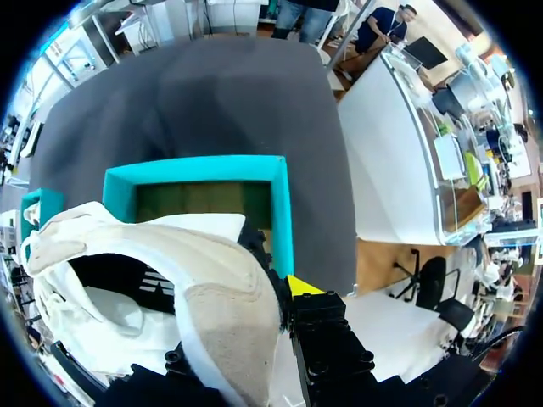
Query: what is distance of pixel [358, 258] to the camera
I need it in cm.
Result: 127.0
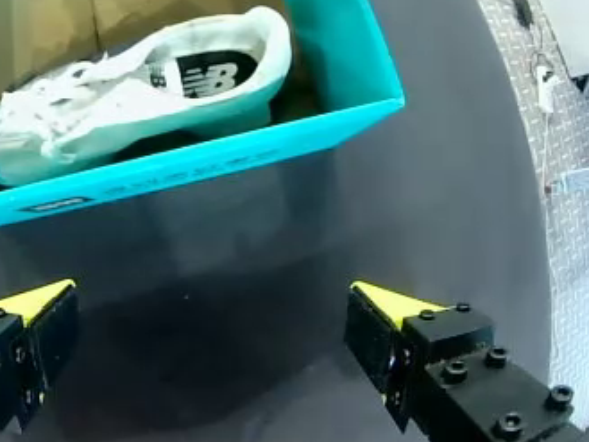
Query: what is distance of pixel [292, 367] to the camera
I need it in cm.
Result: 37.6
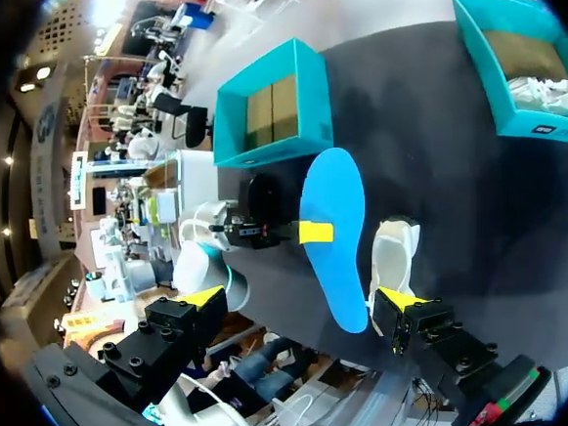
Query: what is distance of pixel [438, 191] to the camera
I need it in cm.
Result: 33.8
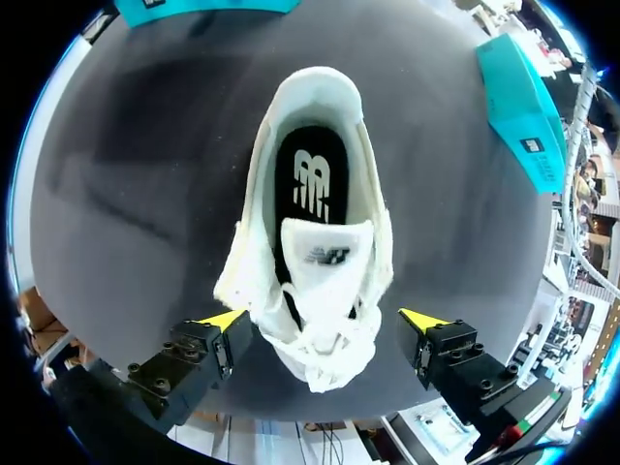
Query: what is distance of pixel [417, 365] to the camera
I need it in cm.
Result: 7.2
